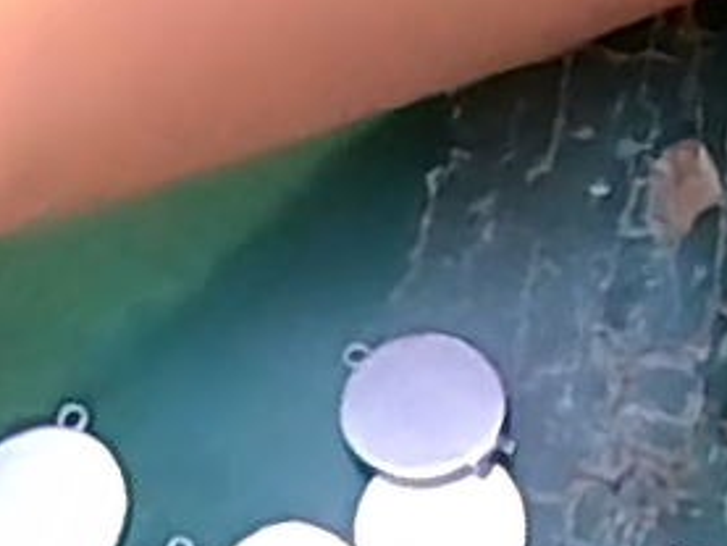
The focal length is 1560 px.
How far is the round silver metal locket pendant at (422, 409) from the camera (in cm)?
28.4
